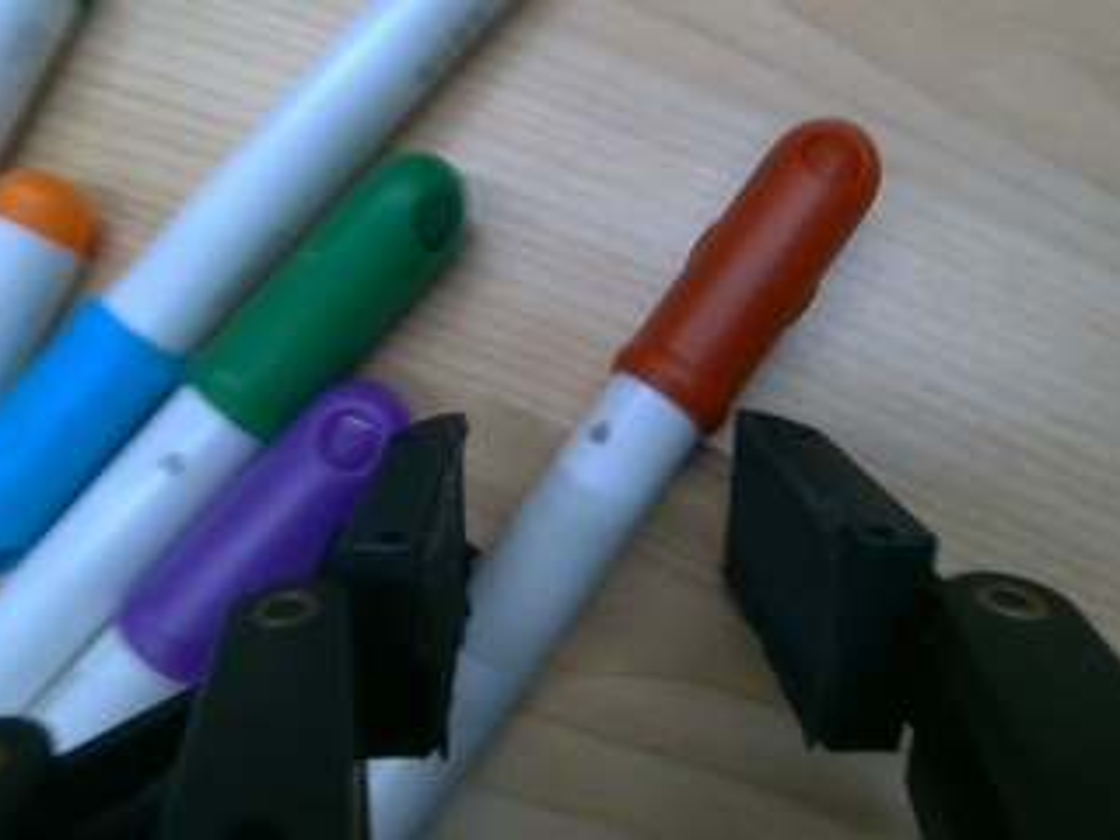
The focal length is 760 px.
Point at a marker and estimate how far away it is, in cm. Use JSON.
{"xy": [747, 264], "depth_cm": 10.1}
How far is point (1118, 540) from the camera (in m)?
0.10
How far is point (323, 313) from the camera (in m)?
0.10
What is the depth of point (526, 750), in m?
0.11
